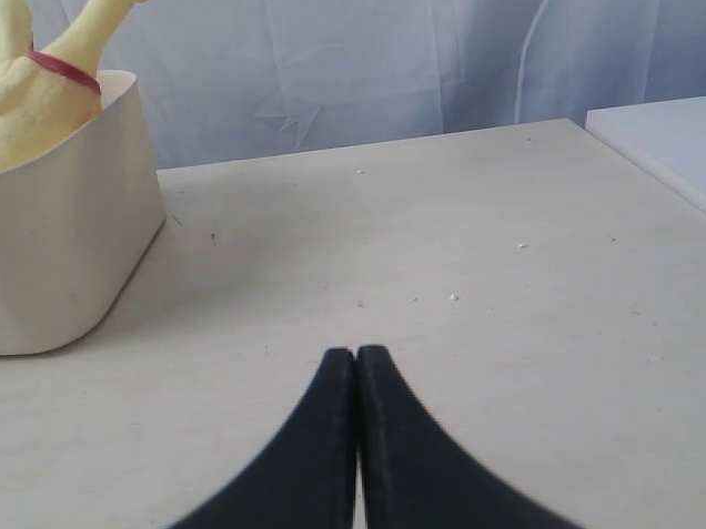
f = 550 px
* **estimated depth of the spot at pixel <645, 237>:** 464 millimeters
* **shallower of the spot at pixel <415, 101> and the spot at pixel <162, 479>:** The spot at pixel <162, 479>
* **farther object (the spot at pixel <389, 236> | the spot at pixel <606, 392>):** The spot at pixel <389, 236>
